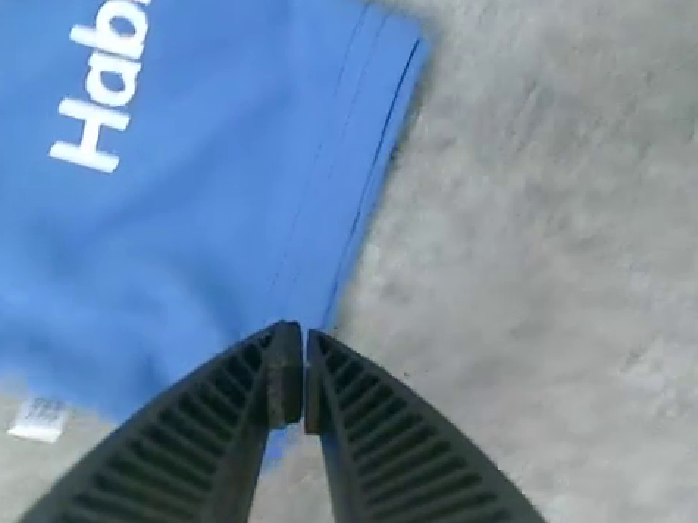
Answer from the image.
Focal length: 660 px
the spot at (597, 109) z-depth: 21.3 cm
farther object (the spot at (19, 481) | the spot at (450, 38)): the spot at (19, 481)
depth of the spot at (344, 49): 20.0 cm
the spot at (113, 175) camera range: 20.7 cm
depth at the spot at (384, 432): 10.1 cm
